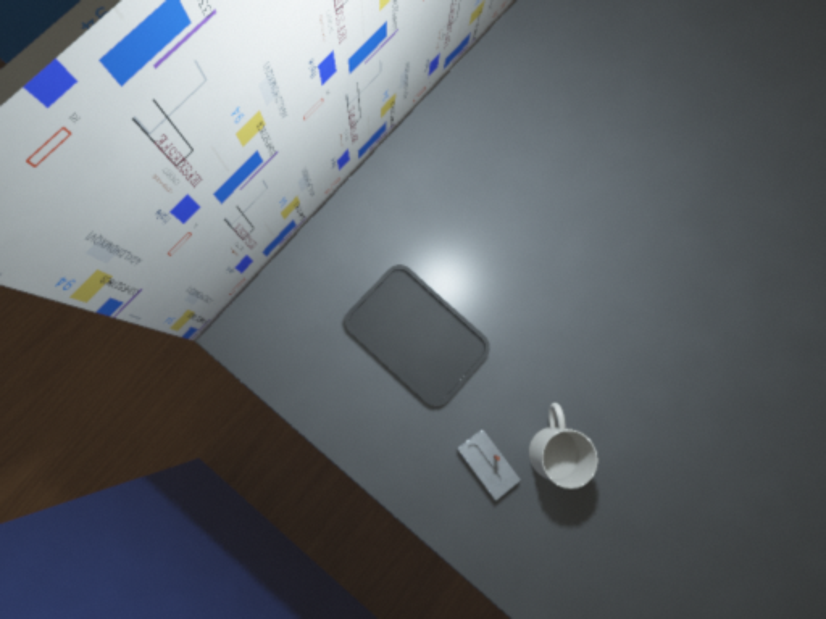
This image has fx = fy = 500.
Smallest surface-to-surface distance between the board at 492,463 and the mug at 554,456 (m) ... 0.030
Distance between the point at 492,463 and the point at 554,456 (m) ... 0.102
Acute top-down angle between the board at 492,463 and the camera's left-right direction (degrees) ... 53
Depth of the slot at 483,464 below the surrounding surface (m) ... 0.005
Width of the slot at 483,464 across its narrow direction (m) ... 0.021
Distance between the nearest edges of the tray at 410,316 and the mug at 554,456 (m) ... 0.124
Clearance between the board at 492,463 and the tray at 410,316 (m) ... 0.069
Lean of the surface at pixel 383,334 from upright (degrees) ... 90
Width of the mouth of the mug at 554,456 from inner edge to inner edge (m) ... 0.080
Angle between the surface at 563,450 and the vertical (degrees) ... 90
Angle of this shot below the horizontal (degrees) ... 80
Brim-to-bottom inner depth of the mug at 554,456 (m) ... 0.067
